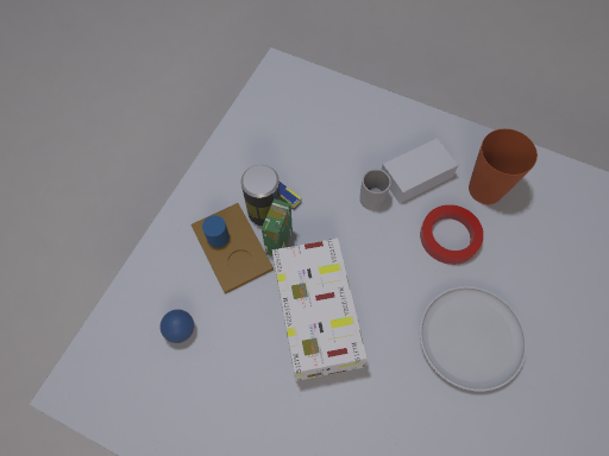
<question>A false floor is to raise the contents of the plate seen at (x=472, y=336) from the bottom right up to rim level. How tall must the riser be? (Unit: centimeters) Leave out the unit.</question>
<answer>1.5</answer>
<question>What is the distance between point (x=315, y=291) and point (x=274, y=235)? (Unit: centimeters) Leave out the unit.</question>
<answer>11.7</answer>
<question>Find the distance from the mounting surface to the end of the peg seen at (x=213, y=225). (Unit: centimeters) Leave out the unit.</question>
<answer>5.0</answer>
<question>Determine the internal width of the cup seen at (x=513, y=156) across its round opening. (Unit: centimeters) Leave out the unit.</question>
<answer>9.4</answer>
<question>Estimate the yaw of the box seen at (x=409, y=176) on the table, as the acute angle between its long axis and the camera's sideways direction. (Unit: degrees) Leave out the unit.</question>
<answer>28</answer>
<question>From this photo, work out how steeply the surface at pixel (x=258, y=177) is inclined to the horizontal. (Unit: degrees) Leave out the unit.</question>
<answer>0</answer>
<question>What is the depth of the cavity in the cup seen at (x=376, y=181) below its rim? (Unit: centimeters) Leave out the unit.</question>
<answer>6.2</answer>
